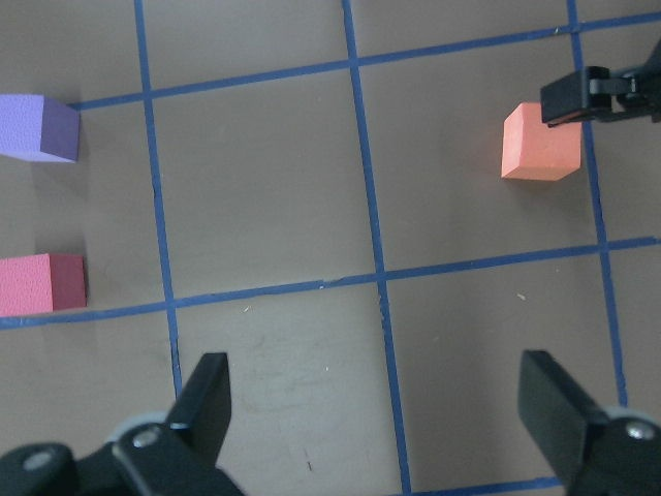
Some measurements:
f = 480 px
The side offset from the fingertips to the orange block works out to 17.3 cm right.
Along the camera's viewing axis, the orange block is 45.9 cm out.
To point right at the orange block, the image-frame shift for the gripper is up.
